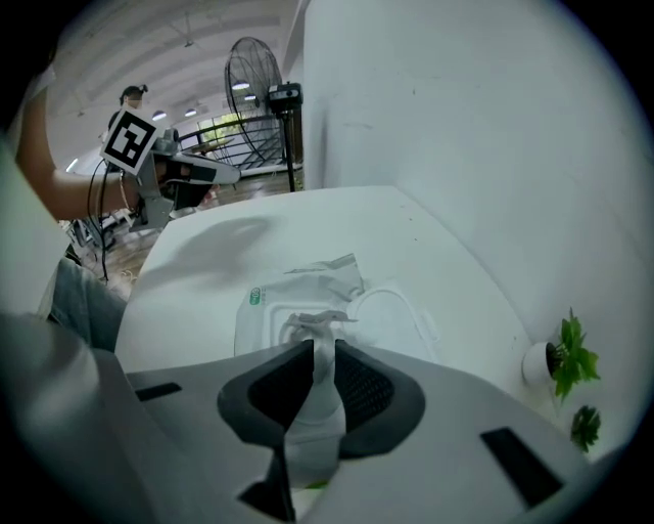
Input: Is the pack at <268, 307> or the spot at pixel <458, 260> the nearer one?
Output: For the pack at <268, 307> versus the spot at pixel <458, 260>, closer to the camera is the pack at <268, 307>.
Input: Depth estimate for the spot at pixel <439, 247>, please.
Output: Relative to the camera, the spot at pixel <439, 247> sits at a depth of 22.7 centimetres.
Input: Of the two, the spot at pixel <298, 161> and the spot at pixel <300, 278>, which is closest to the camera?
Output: Looking at the spot at pixel <298, 161> and the spot at pixel <300, 278>, the camera sits closer to the spot at pixel <300, 278>.
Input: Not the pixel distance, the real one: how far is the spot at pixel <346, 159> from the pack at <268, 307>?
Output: Between the spot at pixel <346, 159> and the pack at <268, 307>, the distance is 71.2 centimetres.
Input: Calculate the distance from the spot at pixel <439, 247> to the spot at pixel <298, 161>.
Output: The Euclidean distance from the spot at pixel <439, 247> to the spot at pixel <298, 161> measures 273.2 centimetres.
